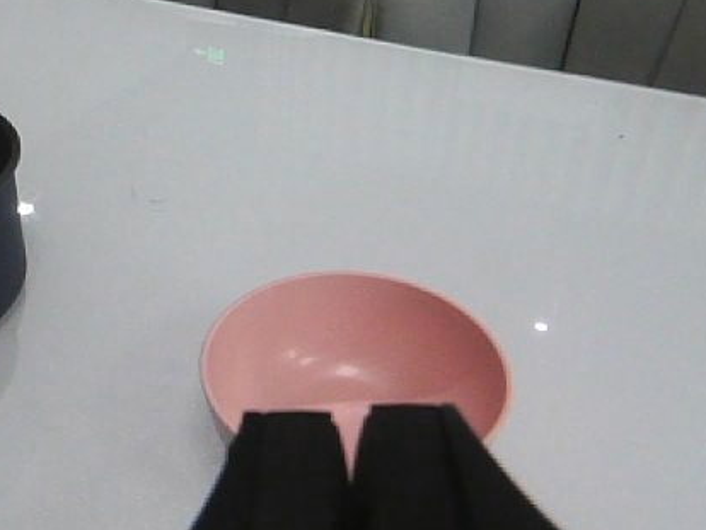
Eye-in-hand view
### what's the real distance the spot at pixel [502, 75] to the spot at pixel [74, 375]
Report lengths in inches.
21 inches.

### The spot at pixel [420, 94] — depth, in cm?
77 centimeters.

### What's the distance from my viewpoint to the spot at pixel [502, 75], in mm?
823 millimeters.

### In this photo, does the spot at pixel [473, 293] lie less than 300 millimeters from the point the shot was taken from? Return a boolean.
False

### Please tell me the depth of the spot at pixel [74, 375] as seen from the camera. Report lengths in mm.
429 millimeters.

